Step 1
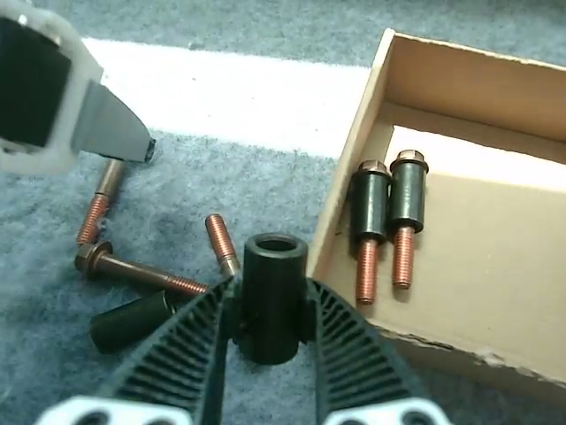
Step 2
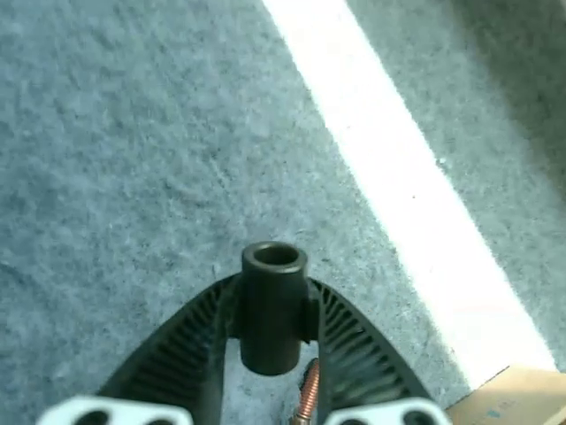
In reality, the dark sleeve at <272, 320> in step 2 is 21 millimeters wide.
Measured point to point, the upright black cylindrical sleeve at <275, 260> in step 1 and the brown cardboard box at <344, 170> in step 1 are 75 millimeters apart.
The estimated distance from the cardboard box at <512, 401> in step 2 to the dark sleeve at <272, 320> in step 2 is 168 millimeters.
